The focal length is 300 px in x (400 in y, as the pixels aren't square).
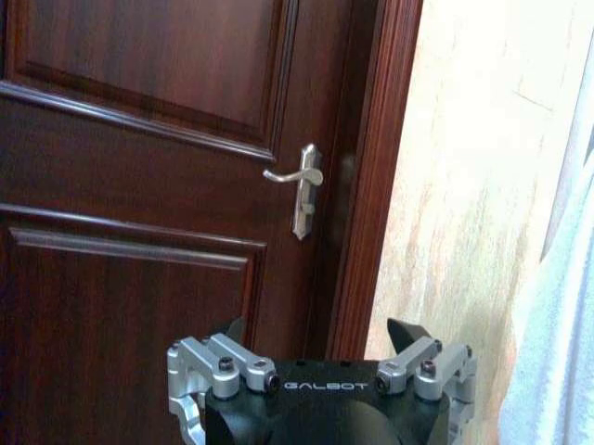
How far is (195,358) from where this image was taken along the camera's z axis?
145 millimetres

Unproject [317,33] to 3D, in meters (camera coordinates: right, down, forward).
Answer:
(0.030, -0.275, 0.574)

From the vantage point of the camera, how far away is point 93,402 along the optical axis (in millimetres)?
528

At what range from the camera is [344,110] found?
0.582 m

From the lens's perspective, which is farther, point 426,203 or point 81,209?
point 426,203

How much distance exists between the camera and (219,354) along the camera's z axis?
14.7cm

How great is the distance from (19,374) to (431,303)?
29.25 inches

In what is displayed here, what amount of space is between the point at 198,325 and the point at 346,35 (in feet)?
1.677

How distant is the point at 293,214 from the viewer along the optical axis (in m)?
0.601

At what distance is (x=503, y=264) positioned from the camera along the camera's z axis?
694mm

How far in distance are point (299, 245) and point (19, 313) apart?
18.48 inches

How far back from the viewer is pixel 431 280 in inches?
24.52

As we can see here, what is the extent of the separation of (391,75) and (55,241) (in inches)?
23.08

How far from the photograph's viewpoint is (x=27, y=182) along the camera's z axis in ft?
1.486

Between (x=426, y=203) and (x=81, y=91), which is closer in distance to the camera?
(x=81, y=91)

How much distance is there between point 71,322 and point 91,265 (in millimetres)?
79

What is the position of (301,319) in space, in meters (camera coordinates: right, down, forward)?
(-0.002, 0.148, 0.637)

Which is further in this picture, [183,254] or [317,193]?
[317,193]

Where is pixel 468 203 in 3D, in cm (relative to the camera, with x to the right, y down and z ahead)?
(34.9, -3.5, 63.3)

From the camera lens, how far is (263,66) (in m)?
0.548

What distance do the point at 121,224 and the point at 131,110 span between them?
0.142m
